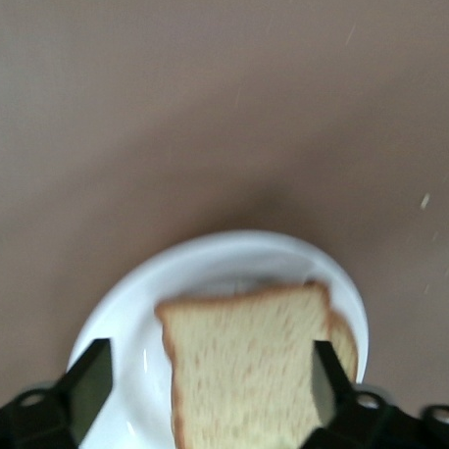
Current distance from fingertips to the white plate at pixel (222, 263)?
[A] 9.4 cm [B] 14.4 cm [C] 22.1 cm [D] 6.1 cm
[A] 9.4 cm
